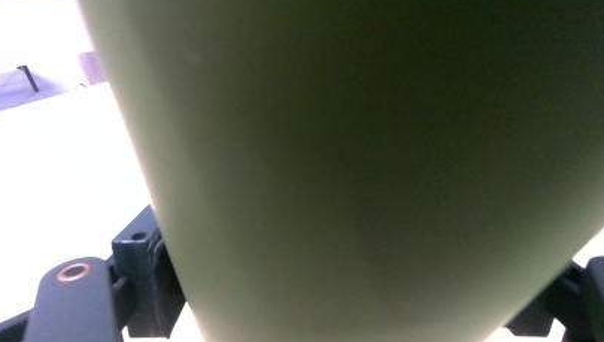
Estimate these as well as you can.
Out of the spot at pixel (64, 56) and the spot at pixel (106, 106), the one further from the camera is the spot at pixel (64, 56).
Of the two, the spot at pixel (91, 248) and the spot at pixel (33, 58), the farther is the spot at pixel (33, 58).
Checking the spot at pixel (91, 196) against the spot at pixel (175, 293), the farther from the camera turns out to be the spot at pixel (91, 196).
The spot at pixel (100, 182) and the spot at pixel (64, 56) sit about 149.7 cm from each other.
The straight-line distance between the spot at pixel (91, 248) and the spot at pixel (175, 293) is 15.8 cm.
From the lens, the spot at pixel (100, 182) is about 24.7 cm away.
